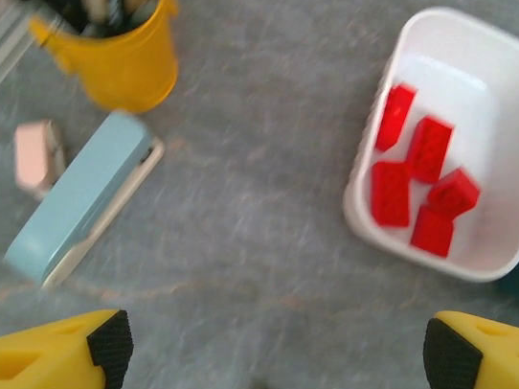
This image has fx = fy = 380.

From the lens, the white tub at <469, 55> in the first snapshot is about 39.2 cm away.
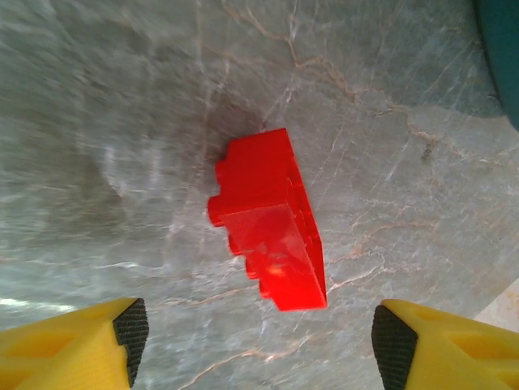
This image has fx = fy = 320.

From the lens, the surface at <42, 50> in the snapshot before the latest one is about 36.6 cm away.
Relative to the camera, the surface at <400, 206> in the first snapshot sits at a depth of 35.5 cm.
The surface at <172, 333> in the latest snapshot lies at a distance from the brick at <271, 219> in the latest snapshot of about 9.5 cm.
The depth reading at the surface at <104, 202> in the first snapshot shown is 30.6 cm.
